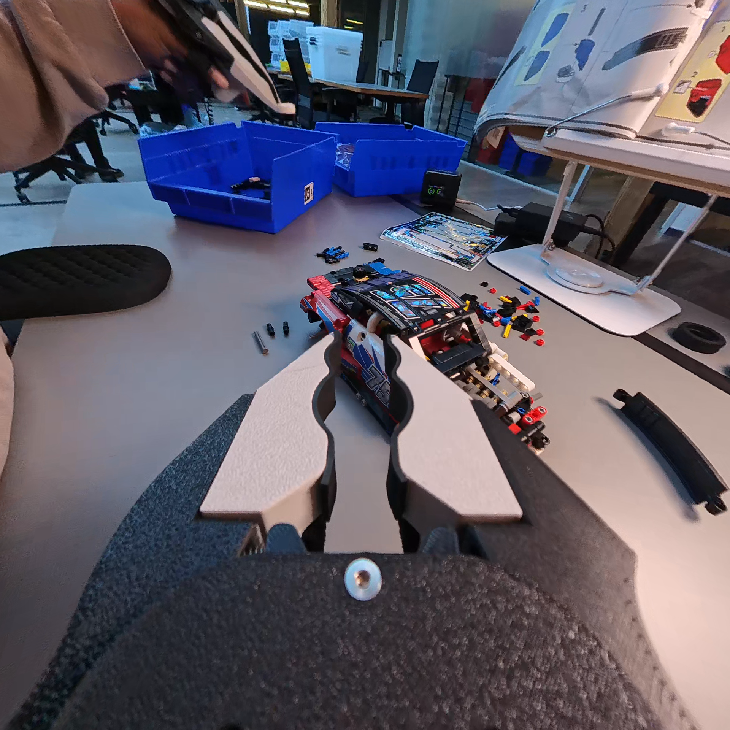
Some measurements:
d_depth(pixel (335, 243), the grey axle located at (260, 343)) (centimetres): 18
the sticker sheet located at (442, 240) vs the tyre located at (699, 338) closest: tyre
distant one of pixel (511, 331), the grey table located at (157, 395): pixel (511, 331)
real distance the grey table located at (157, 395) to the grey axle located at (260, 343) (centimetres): 9
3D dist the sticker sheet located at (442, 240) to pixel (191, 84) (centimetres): 40
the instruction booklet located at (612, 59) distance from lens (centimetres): 31
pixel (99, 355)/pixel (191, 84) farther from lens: pixel (191, 84)
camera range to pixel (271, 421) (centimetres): 9
